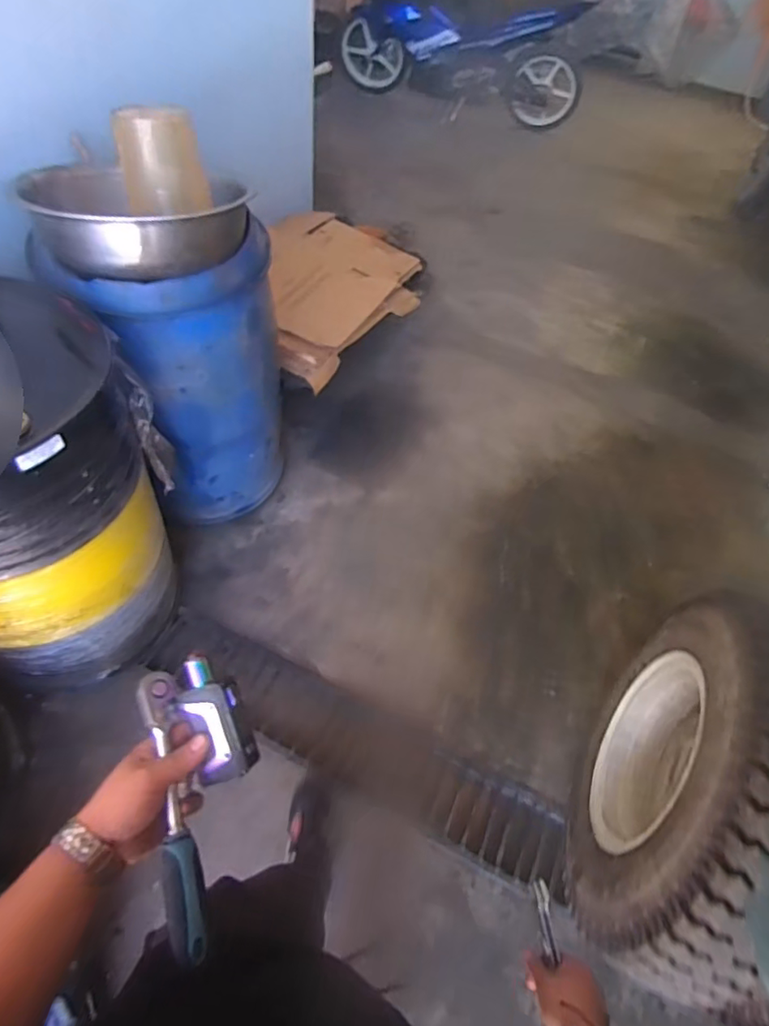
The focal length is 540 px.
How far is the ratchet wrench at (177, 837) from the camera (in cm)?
49.3
